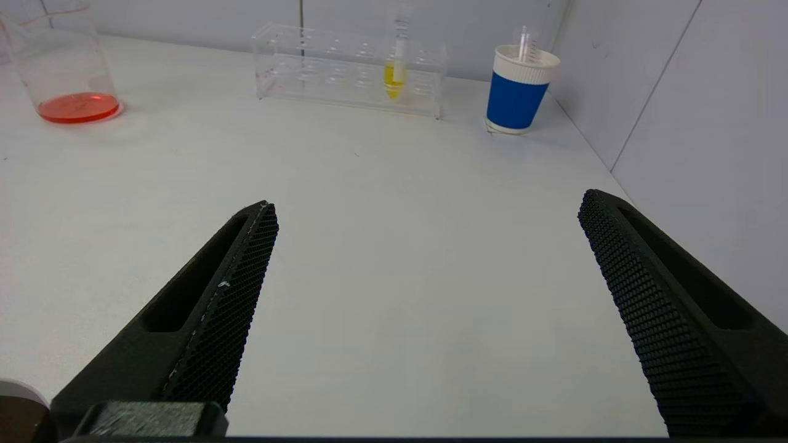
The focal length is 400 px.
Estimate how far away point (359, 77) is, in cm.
58.7
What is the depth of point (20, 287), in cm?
25.0
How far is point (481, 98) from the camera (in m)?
0.598
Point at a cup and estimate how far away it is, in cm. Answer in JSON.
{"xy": [521, 77], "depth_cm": 46.0}
